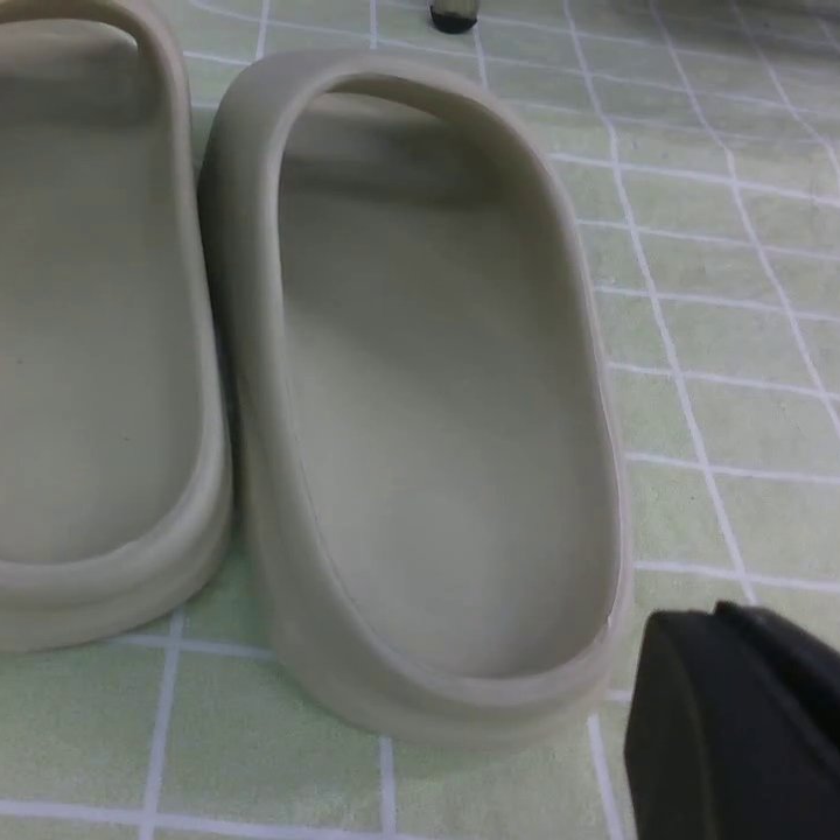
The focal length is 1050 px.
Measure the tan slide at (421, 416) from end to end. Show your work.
Real span ≈ 16.6 cm
Edge pixels: (369, 52), (470, 748)
Span in pixels = √((470 − 369)² + (748 − 52)²) = 703 px
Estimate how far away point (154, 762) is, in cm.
22.2
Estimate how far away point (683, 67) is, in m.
0.485
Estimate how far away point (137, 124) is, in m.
0.304
